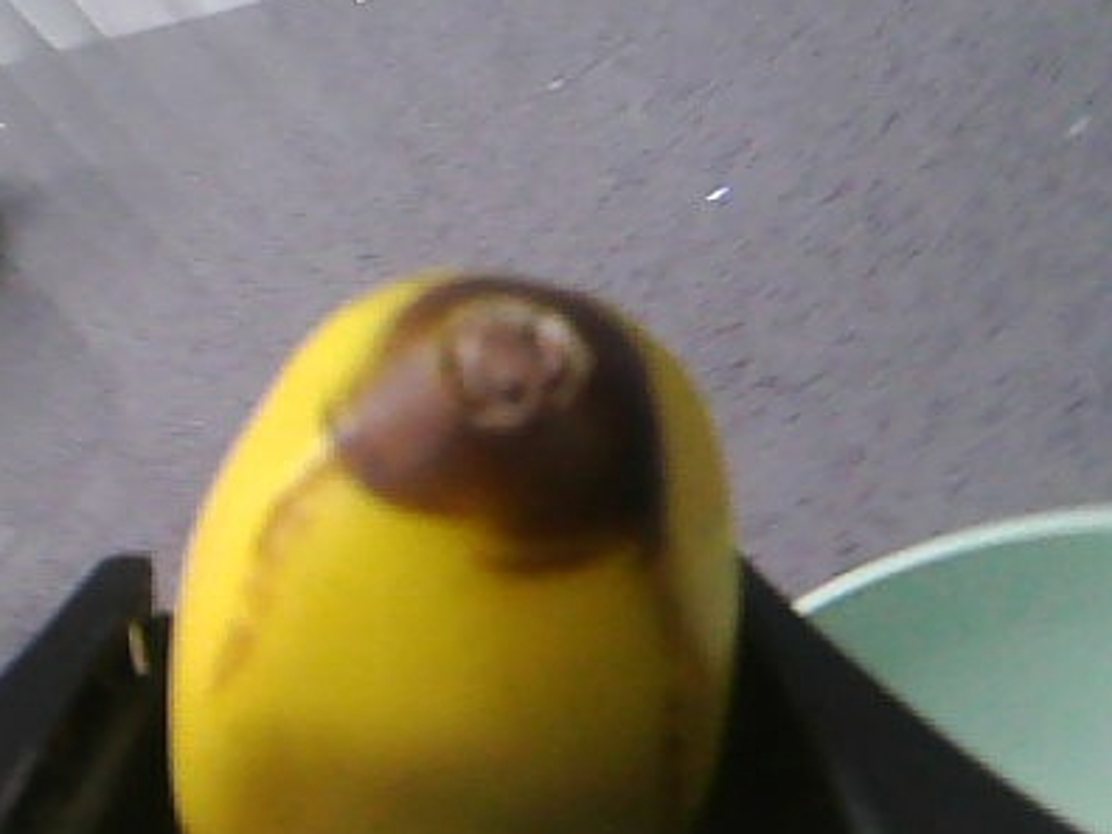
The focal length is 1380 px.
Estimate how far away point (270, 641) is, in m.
0.08
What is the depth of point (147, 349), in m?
0.71
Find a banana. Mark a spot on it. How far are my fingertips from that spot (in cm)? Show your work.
Where the fingertips would meet: pixel (423, 650), depth ~ 11.7 cm
Banana: pixel (461, 591), depth ~ 7.3 cm
Forward = object depth - fingertip depth = 7.3 - 11.7 = -4.4 cm
Right of the fingertips ~ 0.1 cm
Down from the fingertips ~ -1.5 cm
Distance = sqrt(forward**2 + right**2 + down**2) = sqrt((-4.4)**2 + 0.1**2 + (-1.5)**2) = 4.6 cm
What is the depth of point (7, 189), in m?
1.00
